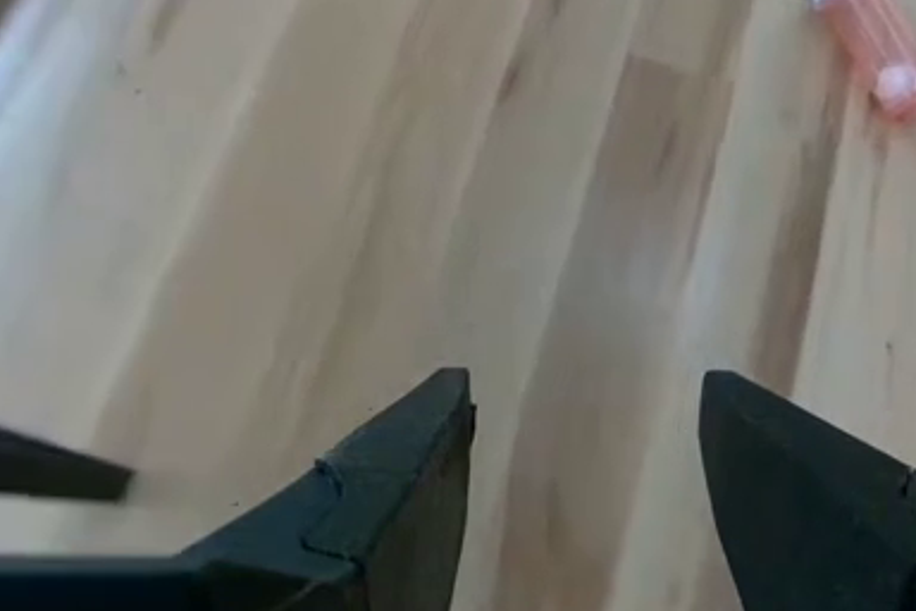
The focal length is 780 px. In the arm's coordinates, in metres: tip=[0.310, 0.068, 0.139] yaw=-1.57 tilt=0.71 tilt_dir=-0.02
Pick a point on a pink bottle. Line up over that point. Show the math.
Pink bottle: at (876, 41)
Going straight down, the gripper lands at: (554, 497)
Offset right in the image ≈ 0.124 m
Offset up in the image ≈ 0.167 m
Image right, in the arm's axes = (cos(yaw), sin(yaw)) = (cos(-1.57), sin(-1.57)) = (0.001, -1.000)
Image up, in the arm's axes = (-sin(yaw), cos(yaw)) = (1.000, 0.001)
Move = offset right × image right + offset up × image up = 0.124 × (0.001, -1.000) + 0.167 × (1.000, 0.001) = (0.167, -0.124) m
New position = tip + move = (0.310, 0.068) + (0.167, -0.124) = (0.477, -0.056) m
Length of the move = √(0.167² + (-0.124)²) = 0.208 m
Lined up before moving (within 0.02 m)? 0.208 ≥ 0.02, so no
